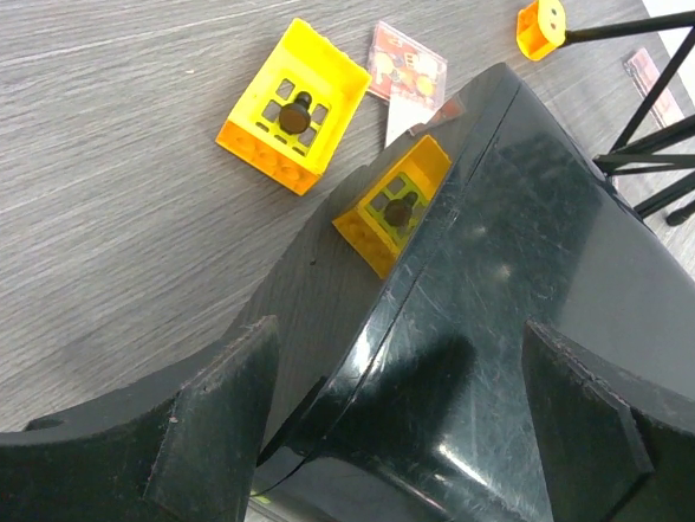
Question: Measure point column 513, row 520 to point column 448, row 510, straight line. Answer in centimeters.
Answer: About 2.2 cm apart.

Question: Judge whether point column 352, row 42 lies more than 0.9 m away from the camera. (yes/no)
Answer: No.

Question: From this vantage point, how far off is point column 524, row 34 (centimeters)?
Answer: That's 51.3 cm.

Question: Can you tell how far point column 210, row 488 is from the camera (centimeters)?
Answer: Roughly 10.1 cm.

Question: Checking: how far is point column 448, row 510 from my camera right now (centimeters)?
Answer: Around 13.1 cm.

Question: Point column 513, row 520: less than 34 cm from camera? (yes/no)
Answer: Yes.

